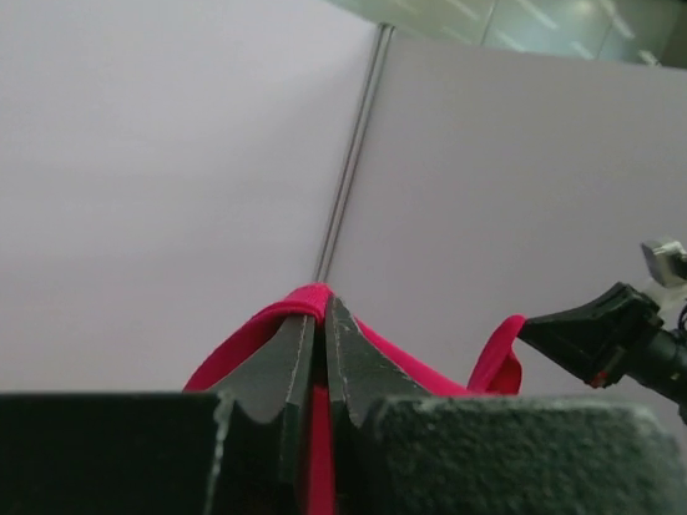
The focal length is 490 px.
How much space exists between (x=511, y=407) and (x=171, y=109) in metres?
0.835

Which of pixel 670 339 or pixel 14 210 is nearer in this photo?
pixel 670 339

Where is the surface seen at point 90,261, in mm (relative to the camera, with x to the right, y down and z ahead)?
(-414, 6, 782)

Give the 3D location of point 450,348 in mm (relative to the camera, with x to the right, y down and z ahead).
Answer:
(226, 192, 1046)

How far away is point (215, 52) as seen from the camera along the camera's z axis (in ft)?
2.590

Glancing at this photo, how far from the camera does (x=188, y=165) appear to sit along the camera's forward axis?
0.842 meters

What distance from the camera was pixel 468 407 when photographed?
3.4 centimetres

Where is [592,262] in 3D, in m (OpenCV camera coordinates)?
(0.430, 0.008, 0.856)

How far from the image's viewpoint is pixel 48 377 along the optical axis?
81.4cm

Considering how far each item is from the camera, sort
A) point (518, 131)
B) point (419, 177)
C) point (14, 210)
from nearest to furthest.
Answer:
1. point (14, 210)
2. point (518, 131)
3. point (419, 177)

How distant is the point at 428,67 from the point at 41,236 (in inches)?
31.03

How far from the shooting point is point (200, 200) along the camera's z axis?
0.890 metres

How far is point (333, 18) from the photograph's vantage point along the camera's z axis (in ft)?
3.081

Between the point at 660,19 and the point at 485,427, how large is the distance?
3.297 meters

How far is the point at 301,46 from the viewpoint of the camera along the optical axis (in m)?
0.910

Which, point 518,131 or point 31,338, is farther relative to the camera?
point 518,131

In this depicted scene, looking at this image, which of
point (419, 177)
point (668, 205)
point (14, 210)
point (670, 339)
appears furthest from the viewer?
point (419, 177)

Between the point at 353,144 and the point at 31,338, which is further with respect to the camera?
the point at 353,144

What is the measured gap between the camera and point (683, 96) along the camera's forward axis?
2.461 ft

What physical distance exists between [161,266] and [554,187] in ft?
2.388

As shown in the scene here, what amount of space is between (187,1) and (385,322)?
762mm

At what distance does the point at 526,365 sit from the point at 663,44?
8.702 ft

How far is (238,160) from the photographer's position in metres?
0.915
